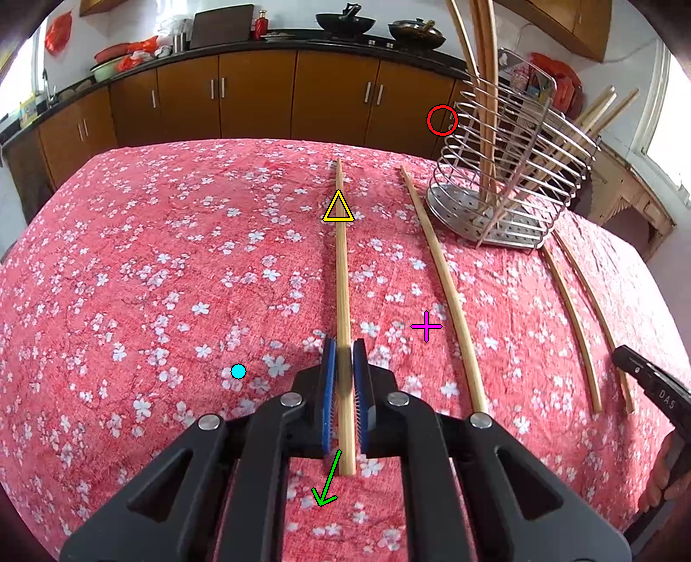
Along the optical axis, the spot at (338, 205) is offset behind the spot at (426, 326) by six centimetres.
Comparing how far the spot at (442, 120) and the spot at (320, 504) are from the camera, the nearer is the spot at (320, 504).
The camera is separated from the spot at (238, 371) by eleven centimetres.
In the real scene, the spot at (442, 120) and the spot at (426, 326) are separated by one hundred thirty-five centimetres, point to point.
